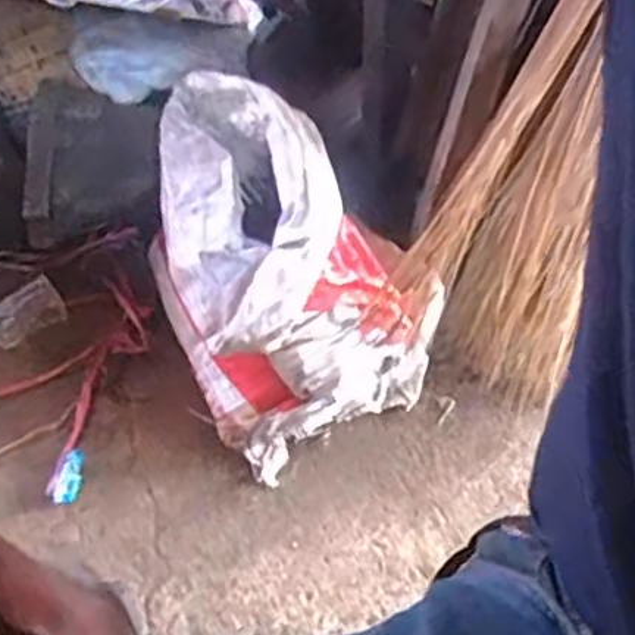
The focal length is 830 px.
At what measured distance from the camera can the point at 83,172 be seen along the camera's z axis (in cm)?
103.0

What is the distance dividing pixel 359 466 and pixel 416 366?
5.95 inches

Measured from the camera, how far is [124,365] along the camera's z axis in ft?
3.165

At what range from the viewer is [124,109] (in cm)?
107.3

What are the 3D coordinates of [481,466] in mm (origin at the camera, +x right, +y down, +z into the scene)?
(167, 152, 874)

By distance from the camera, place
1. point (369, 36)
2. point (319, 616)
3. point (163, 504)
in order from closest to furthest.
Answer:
1. point (319, 616)
2. point (163, 504)
3. point (369, 36)

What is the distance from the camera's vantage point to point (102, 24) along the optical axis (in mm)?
1216

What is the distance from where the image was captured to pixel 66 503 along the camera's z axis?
2.747 feet

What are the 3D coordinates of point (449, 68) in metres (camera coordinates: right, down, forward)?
(0.173, -0.333, 1.099)

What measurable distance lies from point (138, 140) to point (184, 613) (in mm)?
594

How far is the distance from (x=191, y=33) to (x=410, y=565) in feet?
2.753

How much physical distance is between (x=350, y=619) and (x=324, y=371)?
23.0 centimetres

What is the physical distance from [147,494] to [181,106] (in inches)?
17.17

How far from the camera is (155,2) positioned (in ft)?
4.887

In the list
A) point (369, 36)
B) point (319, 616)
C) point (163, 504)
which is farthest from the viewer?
point (369, 36)

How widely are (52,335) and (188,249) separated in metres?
0.240

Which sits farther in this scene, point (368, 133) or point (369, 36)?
point (368, 133)

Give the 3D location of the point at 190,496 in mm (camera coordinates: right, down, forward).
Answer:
(-129, 178, 842)

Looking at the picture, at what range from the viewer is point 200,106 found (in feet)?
3.044

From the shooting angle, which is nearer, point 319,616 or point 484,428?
point 319,616

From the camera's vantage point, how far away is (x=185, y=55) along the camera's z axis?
4.013 ft

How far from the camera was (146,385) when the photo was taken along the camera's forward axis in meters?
0.965

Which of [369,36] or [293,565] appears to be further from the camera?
[369,36]
